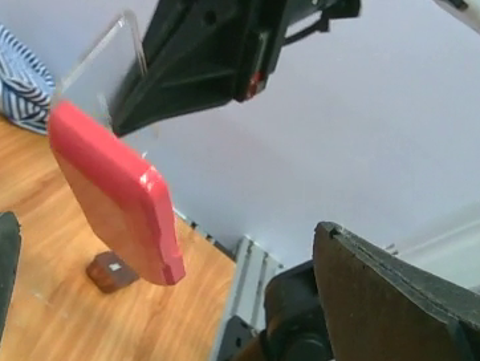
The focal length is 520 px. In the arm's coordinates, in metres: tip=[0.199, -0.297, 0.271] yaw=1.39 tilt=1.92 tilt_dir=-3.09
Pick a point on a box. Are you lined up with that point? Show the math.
Box: pixel (117, 193)
Where the gripper would land if it went straight down: below the picture
Error right in the picture ≈ -0.005 m
Error up in the picture ≈ 0.055 m
Picture right, in the arm's axes = (cos(yaw), sin(yaw)) = (cos(1.39), sin(1.39)) = (0.180, 0.984)
Picture up, in the arm's axes = (-sin(yaw), cos(yaw)) = (-0.984, 0.180)
Move = error right × picture right + error up × picture up = -0.005 × (0.180, 0.984) + 0.055 × (-0.984, 0.180) = (-0.055, 0.005) m
Target = tip + move = (0.199, -0.297) + (-0.055, 0.005) = (0.144, -0.292) m
Length of the move = √((-0.055)² + 0.005²) = 0.055 m
Lined up (within 0.02 m)? 0.055 ≥ 0.02, so no
